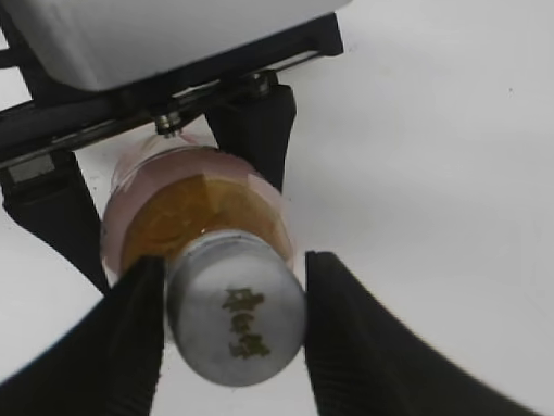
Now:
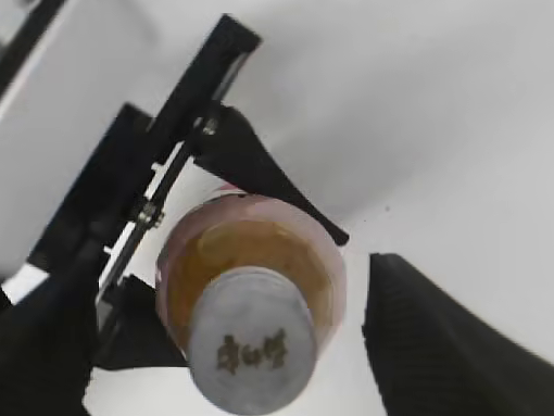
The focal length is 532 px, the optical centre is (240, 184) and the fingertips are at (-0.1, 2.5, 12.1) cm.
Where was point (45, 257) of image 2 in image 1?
[38, 83]
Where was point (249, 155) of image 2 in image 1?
[276, 132]
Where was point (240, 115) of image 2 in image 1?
[292, 98]
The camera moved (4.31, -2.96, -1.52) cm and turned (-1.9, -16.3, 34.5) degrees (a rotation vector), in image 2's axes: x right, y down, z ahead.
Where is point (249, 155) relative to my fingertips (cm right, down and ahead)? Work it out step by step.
Match in image 1: (276, 132)
Lens distortion: small
Without the rotation = (276, 132) rotated by (1.9, 16.3, -34.5) degrees = (382, 54)
Shift in x = 382 - 249 = 133 px
Pixels from centre = 382 - 240 = 142 px
Depth = (focal length * move right - pixels from centre * move ahead) / shift = (532 * 4.31 - 142 * (-1.52)) / 133 = (2292.92 - (-215.84)) / 133 = 2508.76 / 133 = 18.9 cm
Right of the camera = (x - centre x) * depth / focal length = (249 - 240) * 18.9 / 532 = 0.3 cm
Down from the camera = (y - centre y) * depth / focal length = (155 - 184) * 18.9 / 532 = -1.0 cm
From the fingertips = (right, down, depth) - fingertips = (0.3, -1.0, 18.9) - (-0.1, 2.5, 12.1) = (0.4, -3.5, 6.8) cm
Would closing now pinch that exact spot? no
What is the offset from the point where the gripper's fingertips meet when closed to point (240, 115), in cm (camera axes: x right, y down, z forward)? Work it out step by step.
Match in image 1: (292, 98)
Lens distortion: small
Without the rotation = (292, 98) rotated by (1.9, 16.3, -34.5) degrees = (376, 14)
Shift in x = 376 - 240 = 136 px
Pixels from centre = 376 - 240 = 136 px
Depth = (focal length * move right - pixels from centre * move ahead) / shift = (532 * 4.31 - 136 * (-1.52)) / 136 = (2292.92 - (-206.72)) / 136 = 2499.64 / 136 = 18.4 cm
Right of the camera = (x - centre x) * depth / focal length = (240 - 240) * 18.4 / 532 = 0.0 cm
Down from the camera = (y - centre y) * depth / focal length = (115 - 184) * 18.4 / 532 = -2.4 cm
From the fingertips = (right, down, depth) - fingertips = (0.0, -2.4, 18.4) - (-0.1, 2.5, 12.1) = (0.1, -4.9, 6.3) cm
Would closing now pinch that exact spot? no
